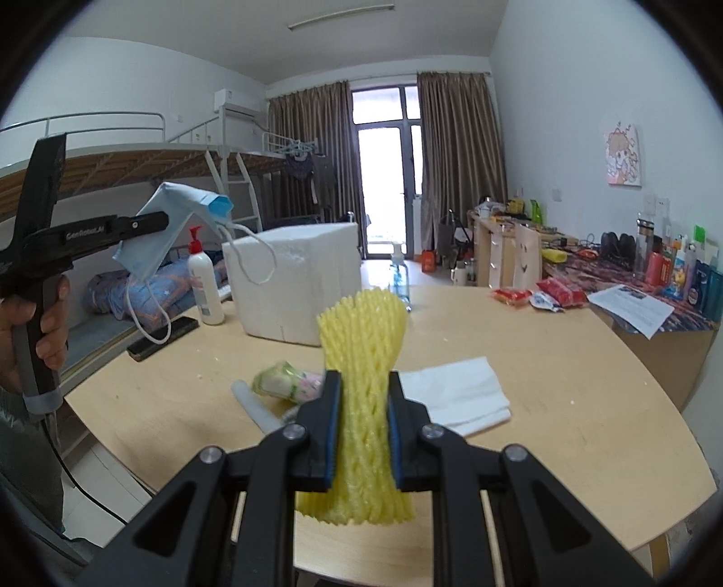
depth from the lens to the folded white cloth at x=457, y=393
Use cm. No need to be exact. 27
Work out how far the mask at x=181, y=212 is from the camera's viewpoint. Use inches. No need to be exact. 8
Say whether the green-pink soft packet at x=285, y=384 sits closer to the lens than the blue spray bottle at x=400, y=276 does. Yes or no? Yes
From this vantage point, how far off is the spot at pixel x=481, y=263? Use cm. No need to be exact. 242
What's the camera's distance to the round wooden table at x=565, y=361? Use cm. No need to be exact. 31
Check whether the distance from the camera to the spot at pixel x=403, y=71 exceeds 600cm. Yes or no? No
